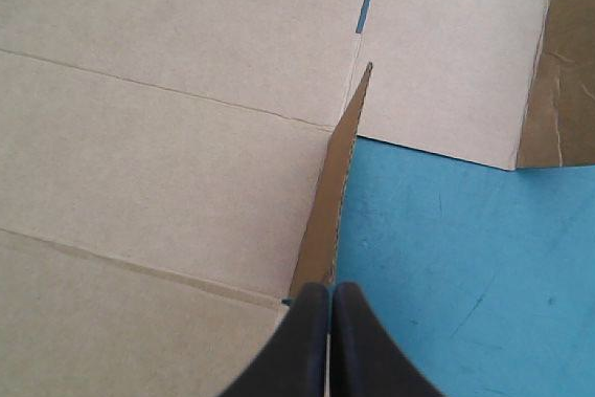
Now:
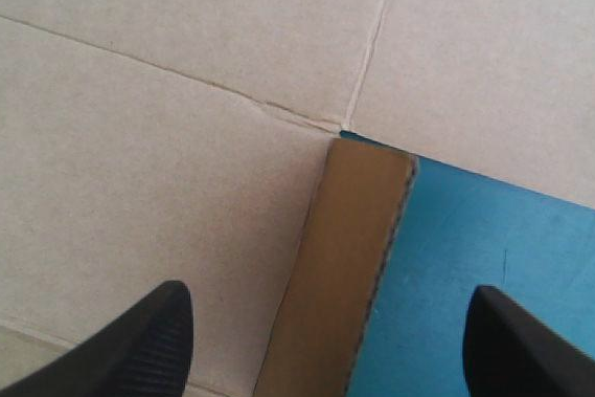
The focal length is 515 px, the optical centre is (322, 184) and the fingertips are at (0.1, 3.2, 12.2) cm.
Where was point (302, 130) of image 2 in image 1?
[313, 131]
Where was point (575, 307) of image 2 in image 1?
[487, 228]
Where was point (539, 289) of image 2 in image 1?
[463, 219]
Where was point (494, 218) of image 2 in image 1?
[430, 176]
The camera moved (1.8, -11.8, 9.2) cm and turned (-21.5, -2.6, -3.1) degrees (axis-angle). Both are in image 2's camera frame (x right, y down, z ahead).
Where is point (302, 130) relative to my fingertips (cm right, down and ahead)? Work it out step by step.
Match in image 1: (313, 131)
Lens distortion: small
Corrected for the turn = (313, 131) rotated by (21.5, 2.6, 3.1) degrees = (346, -82)
Parallax in y = -82 - 130 = -212 px
Pixels from centre = -82 - 184 = -266 px
Depth = (focal length * move down - pixels from centre * move ahead) / parallax = (515 * (-11.8) - (-266) * 9.2) / (-212) = (-6077 - (-2447.2)) / (-212) = -3629.8 / (-212) = 17.1 cm
Right of the camera = (x - centre x) * depth / focal length = (302 - 322) * 17.1 / 515 = -0.7 cm
Down from the camera = (y - centre y) * depth / focal length = (130 - 184) * 17.1 / 515 = -1.8 cm
Offset = (right, down, depth) - fingertips = (-0.7, -1.8, 17.1) - (0.1, 3.2, 12.2) = (-0.8, -5.0, 4.9) cm
If I closed now, would that point be between the fingertips? no
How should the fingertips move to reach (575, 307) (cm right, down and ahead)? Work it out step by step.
Match in image 1: (487, 228)
Lens distortion: small
Corrected for the turn = (487, 228) rotated by (21.5, 2.6, 3.1) degrees = (523, 40)
Parallax in y = 40 - 307 = -267 px
Pixels from centre = 40 - 184 = -144 px
Depth = (focal length * move down - pixels from centre * move ahead) / parallax = (515 * (-11.8) - (-144) * 9.2) / (-267) = (-6077 - (-1324.8)) / (-267) = -4752.2 / (-267) = 17.8 cm
Right of the camera: about 8.6 cm
Down from the camera: about 4.2 cm
Offset = (right, down, depth) - fingertips = (8.6, 4.2, 17.8) - (0.1, 3.2, 12.2) = (8.5, 1.0, 5.6) cm
If I closed now, would that point be between the fingertips? no
